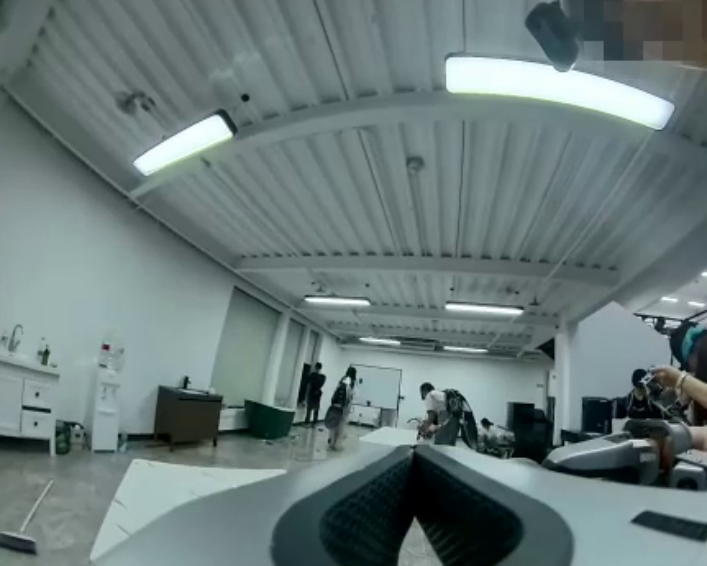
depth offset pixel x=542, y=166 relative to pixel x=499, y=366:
-307 centimetres
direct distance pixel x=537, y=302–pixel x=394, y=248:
219 centimetres
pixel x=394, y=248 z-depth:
321 centimetres
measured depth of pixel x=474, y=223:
242 centimetres
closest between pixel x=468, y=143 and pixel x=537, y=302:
pixel x=468, y=143
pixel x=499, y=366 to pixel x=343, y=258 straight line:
413 centimetres
